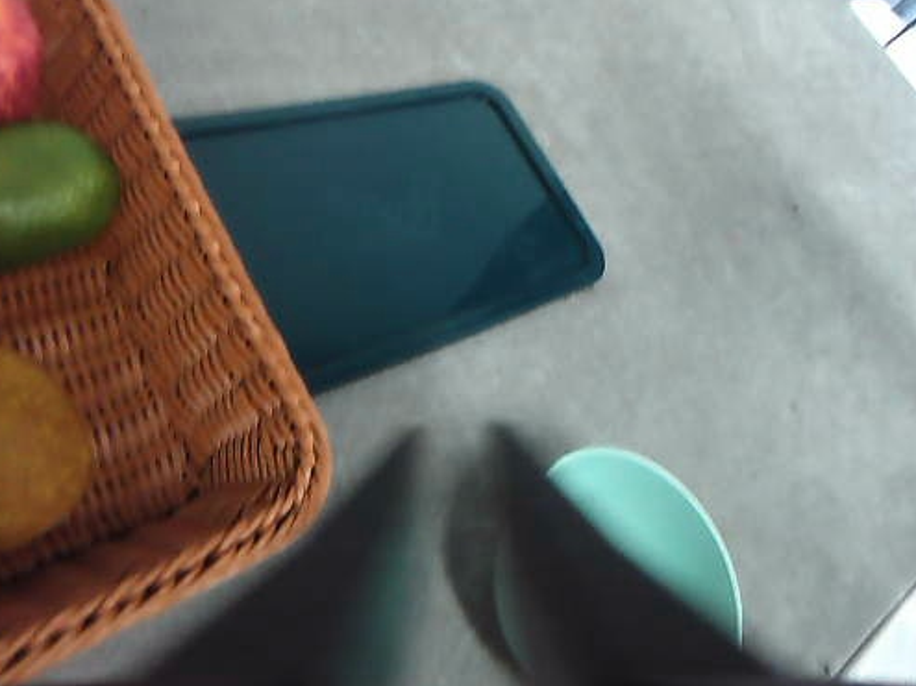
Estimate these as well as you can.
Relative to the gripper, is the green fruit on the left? Yes.
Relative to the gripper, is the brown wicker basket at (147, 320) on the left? Yes.
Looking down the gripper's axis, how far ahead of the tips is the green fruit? 0.202 meters.
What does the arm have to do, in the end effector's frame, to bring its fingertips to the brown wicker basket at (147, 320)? Left: 0.134 meters, down: 0.084 meters, forward: 0.220 meters.
